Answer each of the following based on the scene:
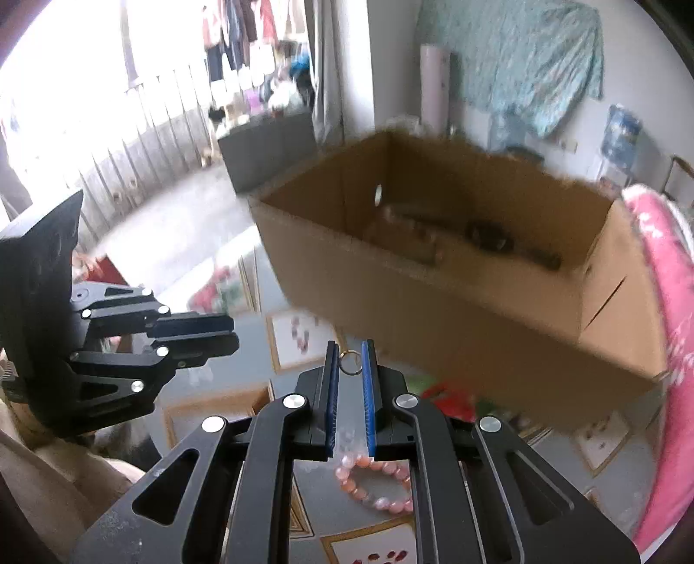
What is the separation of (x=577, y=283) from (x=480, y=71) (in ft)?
5.830

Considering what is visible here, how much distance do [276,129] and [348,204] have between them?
1177 mm

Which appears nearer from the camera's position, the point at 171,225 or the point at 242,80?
the point at 171,225

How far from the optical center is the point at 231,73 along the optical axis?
142.4cm

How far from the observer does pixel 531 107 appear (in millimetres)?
1162

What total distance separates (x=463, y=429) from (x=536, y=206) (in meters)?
0.280

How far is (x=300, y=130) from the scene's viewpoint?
4.046 ft

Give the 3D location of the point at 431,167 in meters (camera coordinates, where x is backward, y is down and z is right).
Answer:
(-0.298, -0.145, 0.094)

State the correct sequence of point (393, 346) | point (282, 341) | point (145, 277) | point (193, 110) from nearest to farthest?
point (393, 346) → point (282, 341) → point (145, 277) → point (193, 110)

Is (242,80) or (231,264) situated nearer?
(231,264)

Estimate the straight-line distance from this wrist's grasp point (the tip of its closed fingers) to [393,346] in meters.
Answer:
0.091

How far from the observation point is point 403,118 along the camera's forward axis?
1476 millimetres

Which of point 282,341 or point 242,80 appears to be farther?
point 242,80

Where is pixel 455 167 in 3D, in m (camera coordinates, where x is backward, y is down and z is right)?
(-0.280, -0.139, 0.119)

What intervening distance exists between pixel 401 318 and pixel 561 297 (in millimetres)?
212

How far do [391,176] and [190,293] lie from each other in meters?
0.310

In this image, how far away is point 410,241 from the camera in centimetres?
32.6

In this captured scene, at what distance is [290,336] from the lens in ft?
0.832

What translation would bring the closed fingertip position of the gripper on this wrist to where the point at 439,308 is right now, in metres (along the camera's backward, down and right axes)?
(-0.022, -0.023, 0.048)

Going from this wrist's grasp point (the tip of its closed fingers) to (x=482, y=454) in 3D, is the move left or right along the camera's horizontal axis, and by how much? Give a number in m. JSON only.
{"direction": "right", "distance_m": 0.033}

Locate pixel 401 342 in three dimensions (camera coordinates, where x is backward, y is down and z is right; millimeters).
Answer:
(-203, 45, 36)

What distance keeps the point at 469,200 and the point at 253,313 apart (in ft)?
0.933

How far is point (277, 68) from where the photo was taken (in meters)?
1.371

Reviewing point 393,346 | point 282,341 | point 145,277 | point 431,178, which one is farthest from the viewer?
point 145,277

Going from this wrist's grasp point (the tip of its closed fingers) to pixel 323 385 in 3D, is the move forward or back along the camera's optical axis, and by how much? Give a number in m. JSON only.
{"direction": "back", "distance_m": 0.039}

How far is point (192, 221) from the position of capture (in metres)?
1.278

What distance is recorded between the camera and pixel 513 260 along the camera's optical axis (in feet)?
0.939
